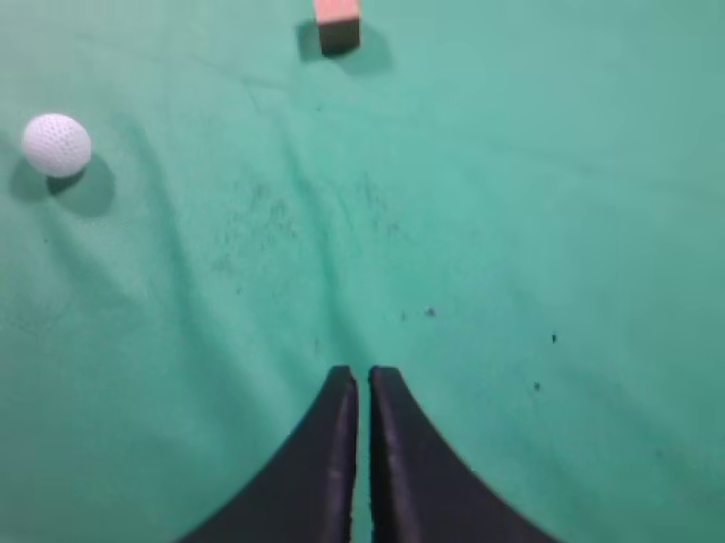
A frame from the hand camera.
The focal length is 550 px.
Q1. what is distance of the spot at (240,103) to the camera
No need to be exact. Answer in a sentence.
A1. In this image, the depth of the spot at (240,103) is roughly 410 mm.

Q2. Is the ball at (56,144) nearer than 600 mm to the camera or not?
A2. Yes.

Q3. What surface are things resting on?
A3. A wrinkled green cloth with dark specks

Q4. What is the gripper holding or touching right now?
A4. The gripper isn't holding anything.

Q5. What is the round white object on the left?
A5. It is a white ball with a dimpled surface, like a golf ball.

